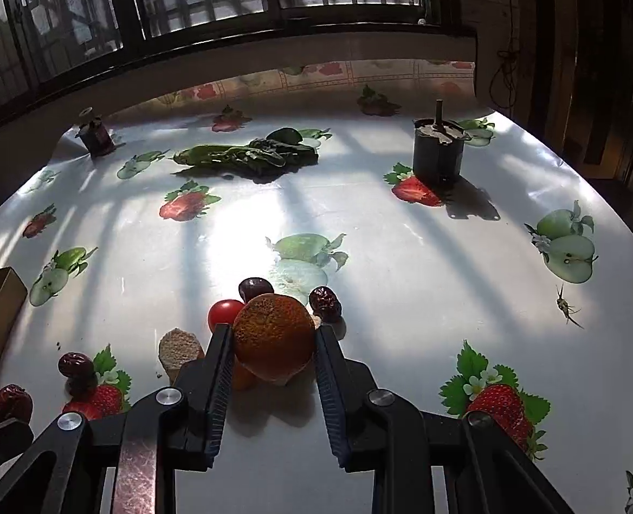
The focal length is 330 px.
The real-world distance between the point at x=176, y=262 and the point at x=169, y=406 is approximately 23.4 cm.
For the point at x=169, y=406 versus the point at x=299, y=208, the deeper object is the point at x=299, y=208.
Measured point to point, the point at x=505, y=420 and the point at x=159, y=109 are 71.5 cm apart.
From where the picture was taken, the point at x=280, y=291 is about 25.2 cm away.
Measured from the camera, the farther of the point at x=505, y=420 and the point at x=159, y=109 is the point at x=159, y=109.
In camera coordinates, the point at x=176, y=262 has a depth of 28.2 cm.
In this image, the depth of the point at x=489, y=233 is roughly 28.2 cm.
